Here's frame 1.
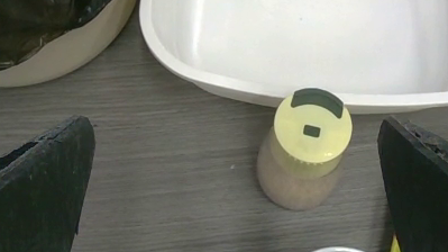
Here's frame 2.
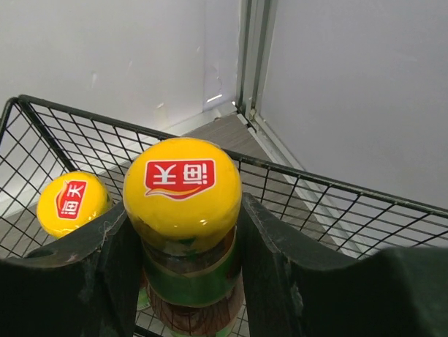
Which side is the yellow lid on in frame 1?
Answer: Right.
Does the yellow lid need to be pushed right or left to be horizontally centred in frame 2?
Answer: Right.
